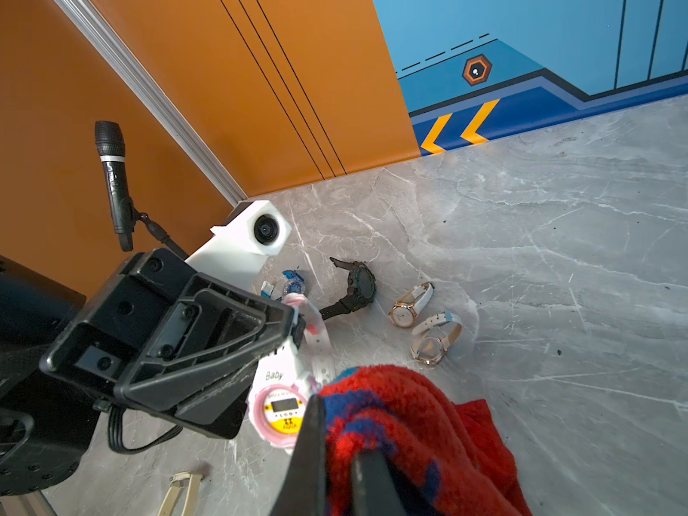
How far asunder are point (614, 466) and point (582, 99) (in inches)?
19.56

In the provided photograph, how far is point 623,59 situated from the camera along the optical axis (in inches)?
16.05

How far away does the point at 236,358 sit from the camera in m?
0.13

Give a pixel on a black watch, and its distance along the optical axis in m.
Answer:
[358,286], 0.390 m

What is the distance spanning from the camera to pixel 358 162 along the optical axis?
2.332 ft

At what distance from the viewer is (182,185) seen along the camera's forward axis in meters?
0.83

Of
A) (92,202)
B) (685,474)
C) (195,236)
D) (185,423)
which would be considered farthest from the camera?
(195,236)

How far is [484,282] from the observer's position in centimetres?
35.3

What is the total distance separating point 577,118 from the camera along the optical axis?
47.8 centimetres

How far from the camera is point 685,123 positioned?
0.36 meters

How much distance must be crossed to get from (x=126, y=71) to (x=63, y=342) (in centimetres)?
83.7

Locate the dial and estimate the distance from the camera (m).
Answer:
(281, 409), 0.127 m

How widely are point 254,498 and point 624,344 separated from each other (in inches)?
15.63

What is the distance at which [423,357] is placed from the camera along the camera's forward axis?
0.32 m

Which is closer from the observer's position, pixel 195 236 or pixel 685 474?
pixel 685 474

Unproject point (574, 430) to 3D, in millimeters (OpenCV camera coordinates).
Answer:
(190, 132, 234)

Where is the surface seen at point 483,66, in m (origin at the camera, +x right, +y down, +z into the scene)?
(0.236, -0.302, 0.476)

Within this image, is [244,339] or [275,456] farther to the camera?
[275,456]

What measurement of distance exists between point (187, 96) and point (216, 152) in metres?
0.15
